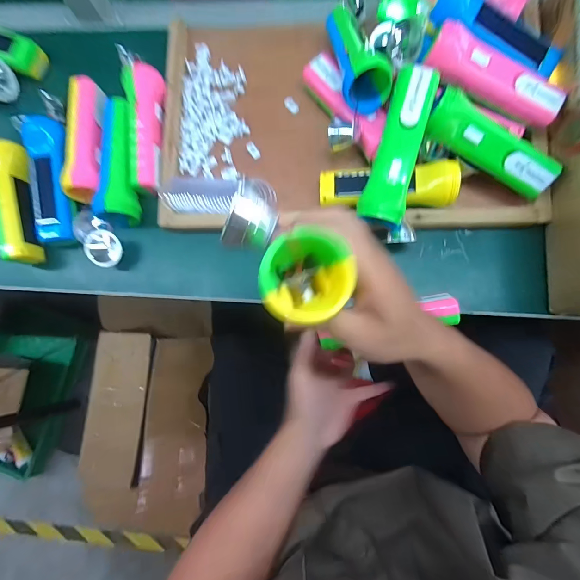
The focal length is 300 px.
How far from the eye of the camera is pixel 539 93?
0.32 m

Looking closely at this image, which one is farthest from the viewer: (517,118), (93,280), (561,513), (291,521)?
(93,280)

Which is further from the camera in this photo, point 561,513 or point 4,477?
point 4,477

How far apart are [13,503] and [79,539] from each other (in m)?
0.25

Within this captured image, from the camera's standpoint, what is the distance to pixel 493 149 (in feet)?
1.06

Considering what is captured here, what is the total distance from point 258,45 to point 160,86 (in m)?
0.15

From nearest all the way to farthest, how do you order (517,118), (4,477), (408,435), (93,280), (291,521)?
(291,521) → (517,118) → (93,280) → (408,435) → (4,477)

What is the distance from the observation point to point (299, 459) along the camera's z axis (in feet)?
1.08

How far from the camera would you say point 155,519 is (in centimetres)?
73.1

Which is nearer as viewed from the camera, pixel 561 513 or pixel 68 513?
pixel 561 513

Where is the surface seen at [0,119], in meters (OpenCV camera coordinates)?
(-0.436, -0.258, 0.468)

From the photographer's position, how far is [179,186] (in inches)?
15.64

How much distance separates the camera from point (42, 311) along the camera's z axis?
1.08m

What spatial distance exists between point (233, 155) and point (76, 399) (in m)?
1.09

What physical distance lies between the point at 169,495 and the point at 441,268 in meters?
0.80

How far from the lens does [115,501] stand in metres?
0.79

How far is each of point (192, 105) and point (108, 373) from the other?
71.4cm

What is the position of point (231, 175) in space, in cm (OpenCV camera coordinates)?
(-7.7, -15.3, 40.6)

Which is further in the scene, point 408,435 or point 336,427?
point 408,435

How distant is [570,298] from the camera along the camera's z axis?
325 mm

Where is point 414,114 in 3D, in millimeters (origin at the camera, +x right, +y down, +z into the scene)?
(127, -178, 308)

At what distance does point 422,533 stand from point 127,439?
0.77 m

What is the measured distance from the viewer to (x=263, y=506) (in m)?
0.31
